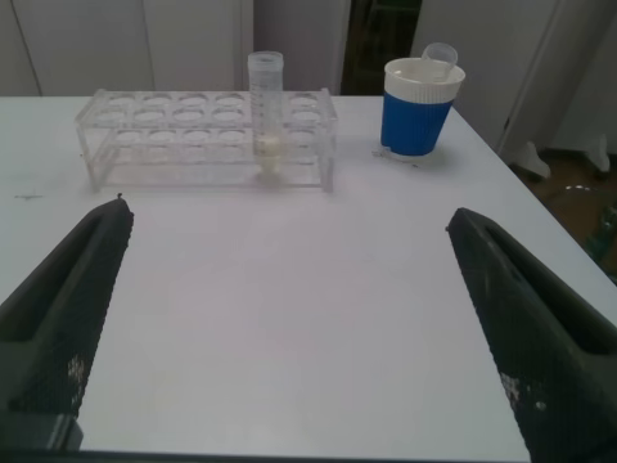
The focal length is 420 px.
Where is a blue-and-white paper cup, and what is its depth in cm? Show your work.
Position in the image: (422, 81)
Edges: (419, 156), (425, 59)
Span in the image = √((425 - 419)² + (156 - 59)²) = 97 px
Actual span ≈ 10.1 cm
Distance = focal length × actual span / span in the image = 420 × 10.1 / 97 = 43.7 cm
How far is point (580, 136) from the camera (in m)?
1.780
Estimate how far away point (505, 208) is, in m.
0.388
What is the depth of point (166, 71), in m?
1.289
